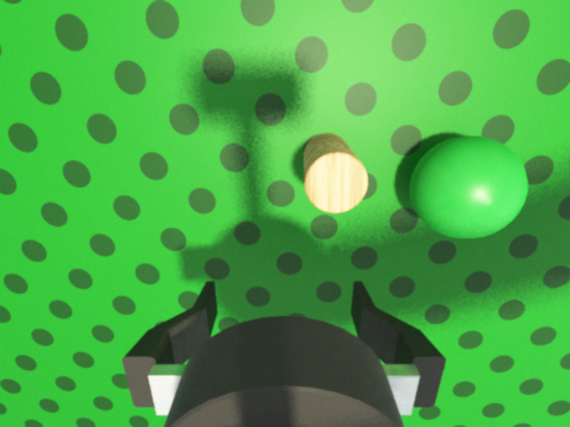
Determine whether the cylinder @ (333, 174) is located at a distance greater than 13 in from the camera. no
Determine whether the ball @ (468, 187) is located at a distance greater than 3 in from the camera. yes
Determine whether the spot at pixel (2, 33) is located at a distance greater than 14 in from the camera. no
